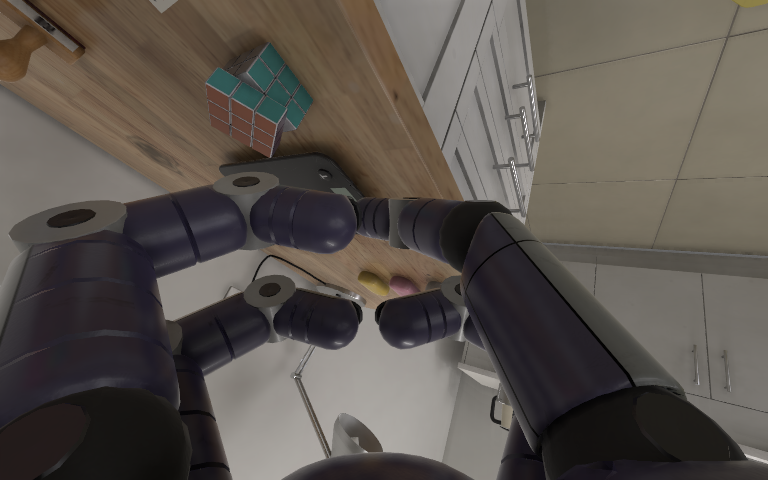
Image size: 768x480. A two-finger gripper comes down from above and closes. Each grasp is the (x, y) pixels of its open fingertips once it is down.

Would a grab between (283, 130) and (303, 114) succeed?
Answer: No

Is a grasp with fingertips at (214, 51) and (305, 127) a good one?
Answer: Yes

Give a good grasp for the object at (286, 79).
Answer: [[211, 61], [303, 134]]

